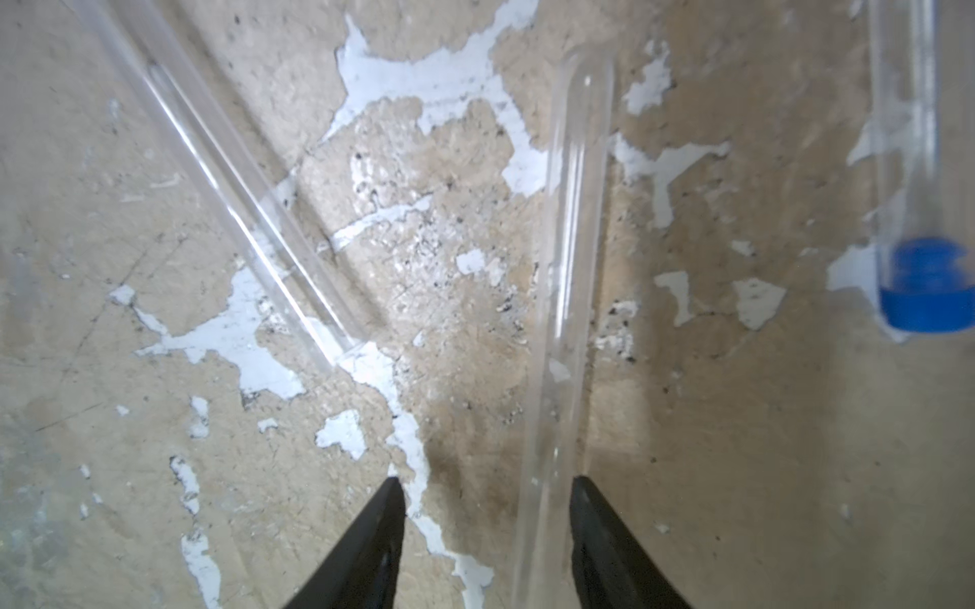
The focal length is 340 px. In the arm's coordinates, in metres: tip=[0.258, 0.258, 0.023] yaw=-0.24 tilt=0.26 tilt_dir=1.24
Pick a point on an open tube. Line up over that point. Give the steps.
Open tube: pixel (570, 264)
Where the gripper would land: (486, 463)
Offset right in the picture: about 0.024 m
Offset up in the picture: about 0.059 m
Picture right, in the arm's axes = (cos(yaw), sin(yaw)) = (cos(-0.24), sin(-0.24)) = (0.971, -0.238)
Picture up, in the arm's axes = (-sin(yaw), cos(yaw)) = (0.238, 0.971)
Move = offset right * picture right + offset up * picture up = 0.024 * (0.971, -0.238) + 0.059 * (0.238, 0.971) = (0.037, 0.052) m
New position = tip + move = (0.258, 0.258) + (0.037, 0.052) = (0.295, 0.310) m
Length of the move = sqrt(0.037^2 + 0.052^2) = 0.064 m
Lined up before the move (within 0.02 m)? 0.064 >= 0.02, so no
